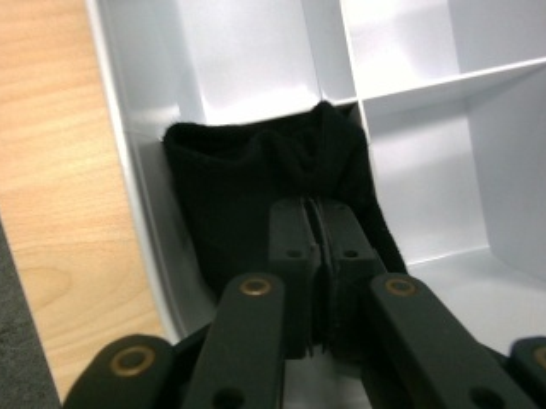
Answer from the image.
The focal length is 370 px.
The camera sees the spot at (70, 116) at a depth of 16.2 cm.
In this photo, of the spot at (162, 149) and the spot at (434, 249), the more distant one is the spot at (434, 249).
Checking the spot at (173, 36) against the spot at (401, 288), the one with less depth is the spot at (401, 288).
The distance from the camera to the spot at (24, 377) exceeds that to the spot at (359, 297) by 82.4 cm.
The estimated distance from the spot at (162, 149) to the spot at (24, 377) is 108.2 cm.
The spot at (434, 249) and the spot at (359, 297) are 10.9 cm apart.
